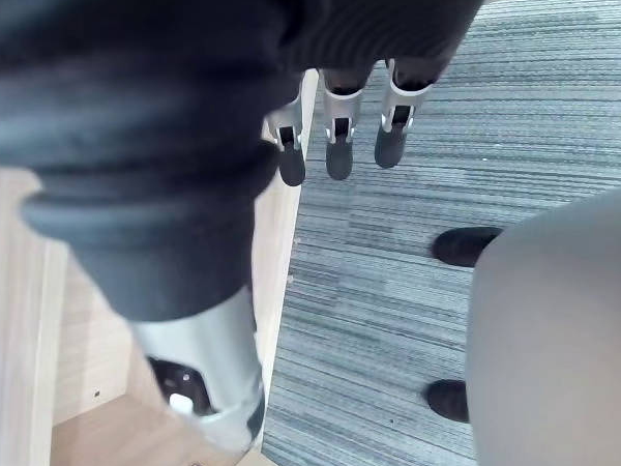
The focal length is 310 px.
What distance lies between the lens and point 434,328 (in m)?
0.579

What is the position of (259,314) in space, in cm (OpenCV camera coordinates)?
(-11.1, 17.6, 66.3)

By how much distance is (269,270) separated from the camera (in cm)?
65.1

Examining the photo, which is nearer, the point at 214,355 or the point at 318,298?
the point at 214,355

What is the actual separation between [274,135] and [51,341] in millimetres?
281

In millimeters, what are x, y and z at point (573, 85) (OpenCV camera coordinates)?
(417, -233, 522)

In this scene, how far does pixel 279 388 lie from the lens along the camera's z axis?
2.254 ft

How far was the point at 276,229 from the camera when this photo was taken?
25.37 inches

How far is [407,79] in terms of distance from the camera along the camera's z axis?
4.76 inches

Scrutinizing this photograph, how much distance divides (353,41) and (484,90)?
617 millimetres

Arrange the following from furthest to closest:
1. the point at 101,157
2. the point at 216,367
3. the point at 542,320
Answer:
1. the point at 542,320
2. the point at 216,367
3. the point at 101,157

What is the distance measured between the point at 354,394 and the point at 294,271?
279 millimetres

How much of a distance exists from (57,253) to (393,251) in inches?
20.33

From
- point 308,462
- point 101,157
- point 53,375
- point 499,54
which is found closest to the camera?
point 101,157

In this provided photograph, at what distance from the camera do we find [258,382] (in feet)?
0.249

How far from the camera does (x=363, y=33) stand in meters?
0.065

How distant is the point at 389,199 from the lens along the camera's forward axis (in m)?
0.620

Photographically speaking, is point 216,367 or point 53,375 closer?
point 216,367

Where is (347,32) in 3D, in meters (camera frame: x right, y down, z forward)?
(0.007, -0.039, 0.064)

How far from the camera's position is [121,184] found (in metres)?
0.047

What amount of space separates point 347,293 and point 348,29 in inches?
23.86

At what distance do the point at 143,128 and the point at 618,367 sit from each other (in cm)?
19.7

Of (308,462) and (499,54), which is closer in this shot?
(499,54)
